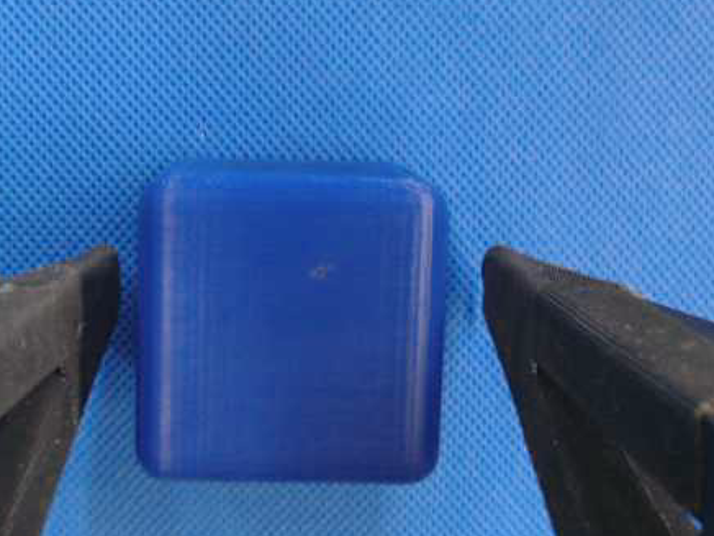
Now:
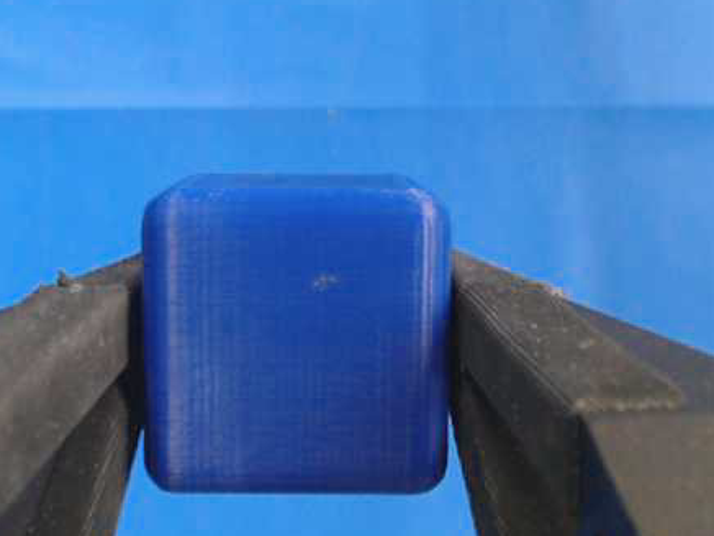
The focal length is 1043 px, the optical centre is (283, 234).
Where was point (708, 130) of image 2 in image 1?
out of view
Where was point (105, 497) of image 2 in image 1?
on the gripper
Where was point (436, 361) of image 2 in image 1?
moved
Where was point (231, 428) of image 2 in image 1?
moved
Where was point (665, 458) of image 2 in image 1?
on the gripper
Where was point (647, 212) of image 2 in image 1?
out of view
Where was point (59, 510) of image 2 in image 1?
on the gripper
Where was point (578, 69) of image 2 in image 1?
out of view
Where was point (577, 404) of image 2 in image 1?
on the gripper
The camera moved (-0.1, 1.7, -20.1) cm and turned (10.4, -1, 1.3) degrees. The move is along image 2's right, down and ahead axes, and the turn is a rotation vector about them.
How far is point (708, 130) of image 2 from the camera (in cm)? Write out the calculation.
Same point in image 1: out of view, so can't triangulate
Estimated depth ≈ 36.9 cm
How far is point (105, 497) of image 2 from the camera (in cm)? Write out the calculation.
Same point in image 1: it moves with the camera, so can't triangulate
Estimated depth ≈ 13.8 cm
